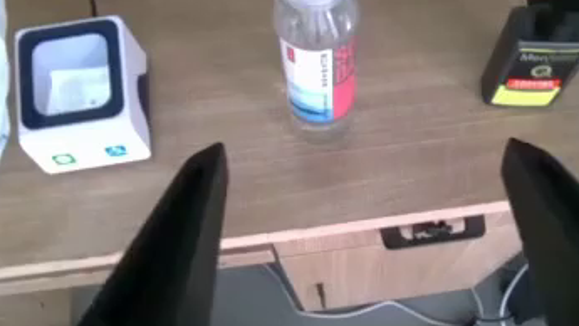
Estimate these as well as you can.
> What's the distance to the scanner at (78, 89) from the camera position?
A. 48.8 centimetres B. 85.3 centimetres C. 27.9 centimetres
A. 48.8 centimetres
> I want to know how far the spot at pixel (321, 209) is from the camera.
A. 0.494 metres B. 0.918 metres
A. 0.494 metres
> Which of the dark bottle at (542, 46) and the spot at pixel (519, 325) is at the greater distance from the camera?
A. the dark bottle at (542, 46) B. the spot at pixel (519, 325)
B. the spot at pixel (519, 325)
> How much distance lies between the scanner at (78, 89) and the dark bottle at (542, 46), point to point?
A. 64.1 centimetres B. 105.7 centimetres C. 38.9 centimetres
C. 38.9 centimetres
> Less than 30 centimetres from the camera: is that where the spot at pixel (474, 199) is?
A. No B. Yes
A. No
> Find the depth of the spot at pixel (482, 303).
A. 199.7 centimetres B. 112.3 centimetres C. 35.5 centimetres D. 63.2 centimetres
B. 112.3 centimetres
